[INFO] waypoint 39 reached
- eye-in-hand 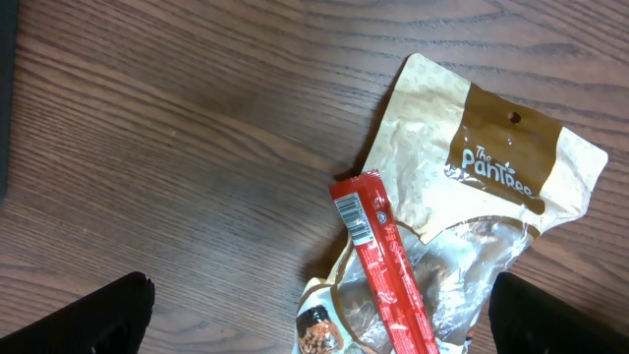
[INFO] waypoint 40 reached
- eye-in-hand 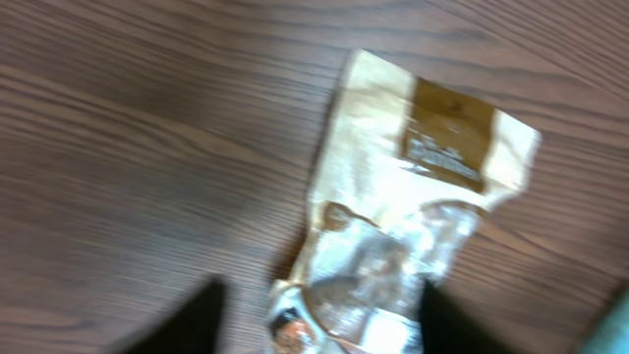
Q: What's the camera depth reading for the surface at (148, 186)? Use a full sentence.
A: In camera coordinates, the surface at (148, 186) has a depth of 0.207 m.
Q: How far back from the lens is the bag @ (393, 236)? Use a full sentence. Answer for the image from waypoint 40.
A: From the lens, the bag @ (393, 236) is about 0.214 m away.
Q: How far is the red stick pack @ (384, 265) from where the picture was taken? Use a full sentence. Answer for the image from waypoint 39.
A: The camera sees the red stick pack @ (384, 265) at a depth of 0.202 m.
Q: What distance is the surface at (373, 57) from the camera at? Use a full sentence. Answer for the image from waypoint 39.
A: The depth of the surface at (373, 57) is 0.197 m.
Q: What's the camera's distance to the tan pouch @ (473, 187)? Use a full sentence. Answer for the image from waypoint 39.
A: The z-distance from the camera to the tan pouch @ (473, 187) is 0.193 m.
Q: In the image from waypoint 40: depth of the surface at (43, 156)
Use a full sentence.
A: Along the camera's viewing axis, the surface at (43, 156) is 0.192 m out.
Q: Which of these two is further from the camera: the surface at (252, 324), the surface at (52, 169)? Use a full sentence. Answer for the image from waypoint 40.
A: For the surface at (252, 324) versus the surface at (52, 169), the deeper object is the surface at (252, 324).
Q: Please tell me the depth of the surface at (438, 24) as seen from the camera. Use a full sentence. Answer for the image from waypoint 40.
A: The surface at (438, 24) has a depth from the camera of 0.202 m.
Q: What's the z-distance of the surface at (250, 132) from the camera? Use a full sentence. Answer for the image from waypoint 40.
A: The estimated depth of the surface at (250, 132) from the camera is 0.205 m.
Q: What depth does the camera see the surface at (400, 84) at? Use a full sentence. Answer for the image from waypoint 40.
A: The camera sees the surface at (400, 84) at a depth of 0.205 m.
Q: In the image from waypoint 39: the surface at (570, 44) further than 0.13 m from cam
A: Yep.
